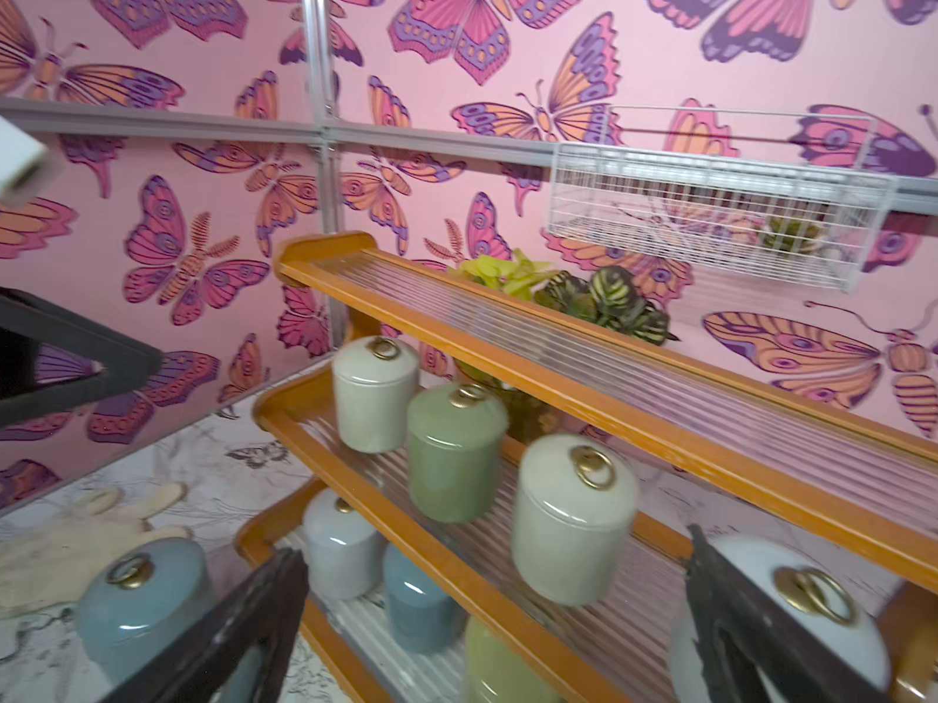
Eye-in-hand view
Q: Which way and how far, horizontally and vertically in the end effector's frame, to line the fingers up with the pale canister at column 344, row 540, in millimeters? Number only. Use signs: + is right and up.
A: (-135, -217)
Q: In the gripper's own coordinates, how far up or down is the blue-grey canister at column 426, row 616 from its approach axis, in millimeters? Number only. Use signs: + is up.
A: -251
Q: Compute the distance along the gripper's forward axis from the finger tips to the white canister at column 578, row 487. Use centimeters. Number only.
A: 11.4
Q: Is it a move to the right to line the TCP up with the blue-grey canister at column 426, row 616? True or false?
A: False
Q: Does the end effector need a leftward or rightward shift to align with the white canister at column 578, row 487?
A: right
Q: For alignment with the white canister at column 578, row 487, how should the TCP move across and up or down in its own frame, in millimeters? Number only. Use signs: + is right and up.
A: (50, -88)
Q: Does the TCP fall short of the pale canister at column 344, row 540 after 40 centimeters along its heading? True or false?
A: False
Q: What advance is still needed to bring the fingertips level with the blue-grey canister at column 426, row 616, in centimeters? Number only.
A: 13.9
